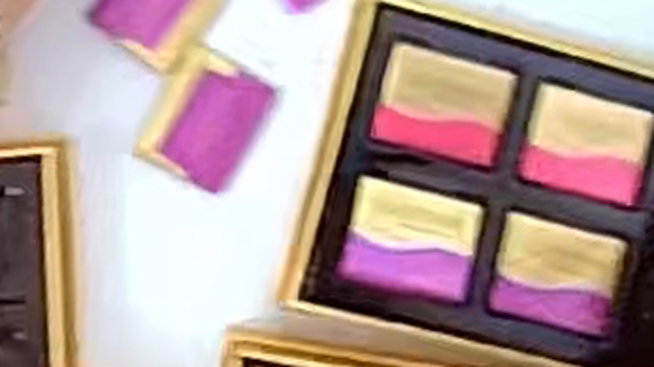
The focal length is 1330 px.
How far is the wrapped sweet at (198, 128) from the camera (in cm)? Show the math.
Edge pixels: (239, 65), (175, 176)
Real size: about 4.2 cm
Size in pixels = sqrt((239 - 175)^2 + (176 - 65)^2) = 128 px
Distance from the camera = focal length * real size / size in pixels = 1330 * 4.2 / 128 = 43.6 cm
